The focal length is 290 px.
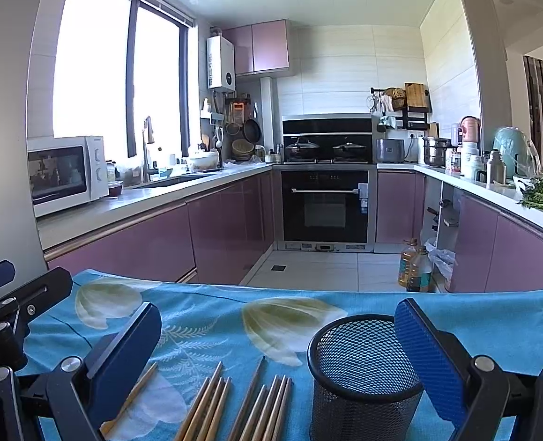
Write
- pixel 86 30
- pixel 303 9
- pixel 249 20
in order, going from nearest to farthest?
pixel 86 30 → pixel 303 9 → pixel 249 20

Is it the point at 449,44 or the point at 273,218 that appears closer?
the point at 449,44

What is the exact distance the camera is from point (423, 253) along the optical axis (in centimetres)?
164.7

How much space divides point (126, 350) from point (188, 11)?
2.789m

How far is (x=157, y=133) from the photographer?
2.083m

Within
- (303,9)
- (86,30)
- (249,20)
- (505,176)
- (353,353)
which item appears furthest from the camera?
(249,20)

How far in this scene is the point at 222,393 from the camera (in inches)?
9.49

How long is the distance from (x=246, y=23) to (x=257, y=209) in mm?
1958

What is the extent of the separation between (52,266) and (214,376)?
1.856 feet

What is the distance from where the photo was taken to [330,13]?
87.97 inches

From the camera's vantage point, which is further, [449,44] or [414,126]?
[414,126]

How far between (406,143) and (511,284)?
2.242 meters

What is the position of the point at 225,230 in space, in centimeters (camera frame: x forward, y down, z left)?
(165.5, 5.6, 26.6)

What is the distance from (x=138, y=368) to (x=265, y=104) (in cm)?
307.1

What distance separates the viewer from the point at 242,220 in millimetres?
1930

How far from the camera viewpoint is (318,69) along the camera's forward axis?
2696mm

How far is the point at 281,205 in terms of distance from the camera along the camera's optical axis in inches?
101.15

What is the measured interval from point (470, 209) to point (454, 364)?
132.6cm

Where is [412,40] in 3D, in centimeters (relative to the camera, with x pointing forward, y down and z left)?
(234.3, -191.5, -148.5)

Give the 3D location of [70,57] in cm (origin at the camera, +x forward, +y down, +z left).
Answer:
(111.1, -90.6, 111.3)

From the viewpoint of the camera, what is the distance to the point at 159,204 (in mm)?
1026

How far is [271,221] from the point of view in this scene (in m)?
2.596

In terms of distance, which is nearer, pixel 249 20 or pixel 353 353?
pixel 353 353
